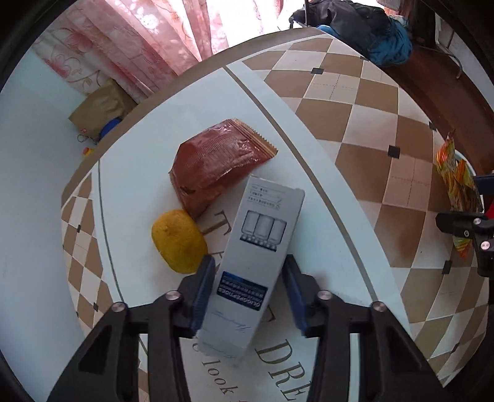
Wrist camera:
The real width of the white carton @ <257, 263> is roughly 0.033 meters.
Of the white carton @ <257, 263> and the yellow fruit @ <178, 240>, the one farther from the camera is the yellow fruit.
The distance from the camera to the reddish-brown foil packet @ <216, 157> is 0.137 meters.
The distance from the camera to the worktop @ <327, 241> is 0.126 meters.
